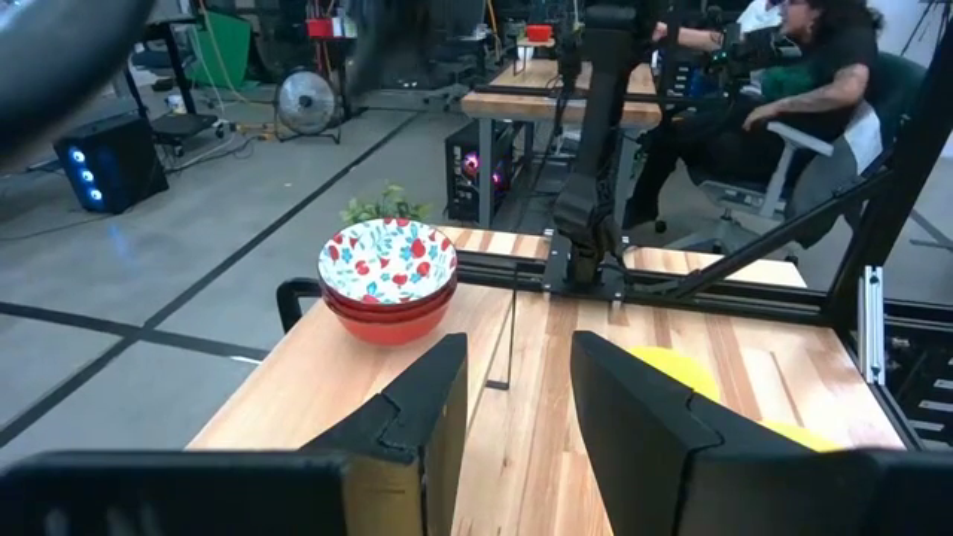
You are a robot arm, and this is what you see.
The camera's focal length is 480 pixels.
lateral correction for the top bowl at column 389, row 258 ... Left.
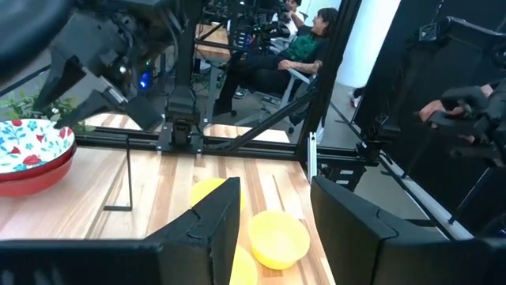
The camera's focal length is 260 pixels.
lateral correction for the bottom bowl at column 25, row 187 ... Left.
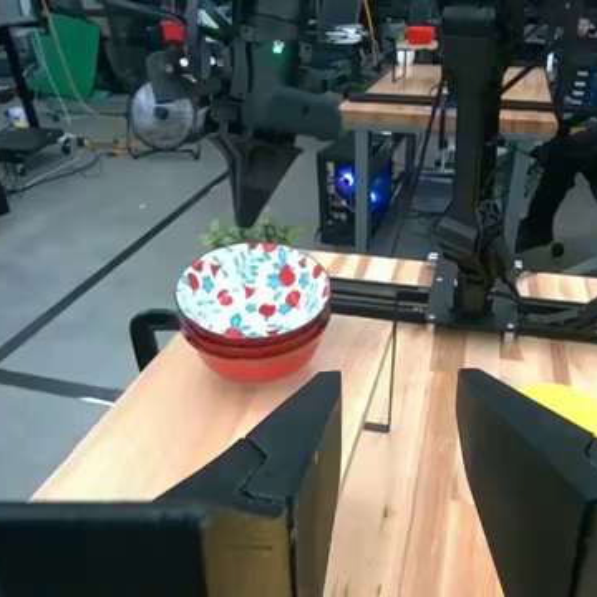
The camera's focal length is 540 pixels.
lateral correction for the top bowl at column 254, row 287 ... Left.
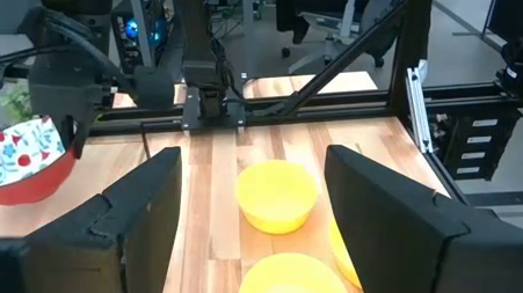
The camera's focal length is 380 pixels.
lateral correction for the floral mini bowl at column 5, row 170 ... Left.
